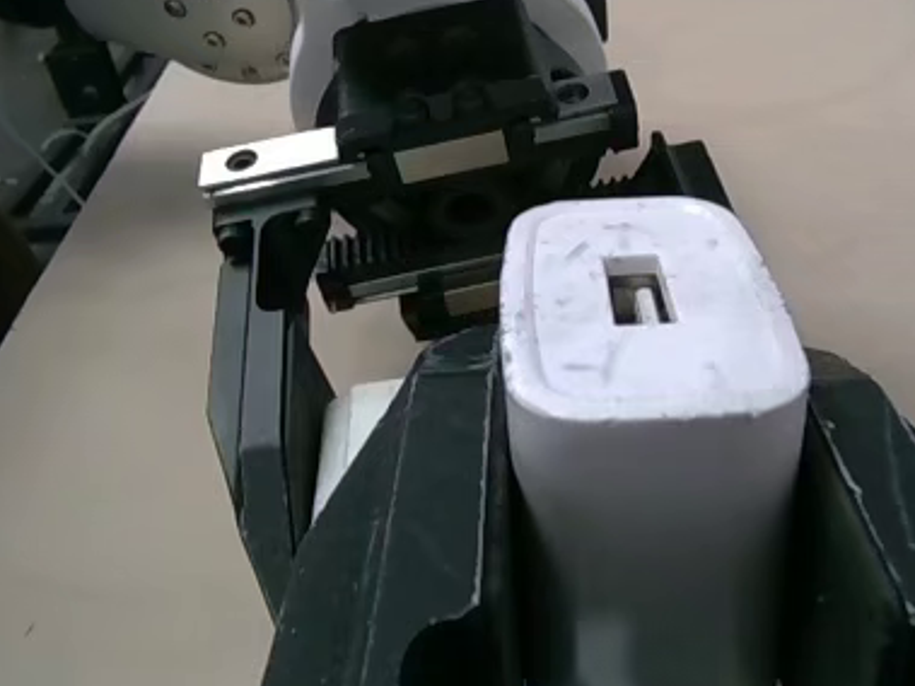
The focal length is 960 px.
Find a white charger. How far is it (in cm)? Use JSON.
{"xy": [653, 363], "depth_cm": 6.8}
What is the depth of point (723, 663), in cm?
7.4
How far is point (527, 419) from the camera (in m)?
0.065
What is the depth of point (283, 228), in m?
0.152
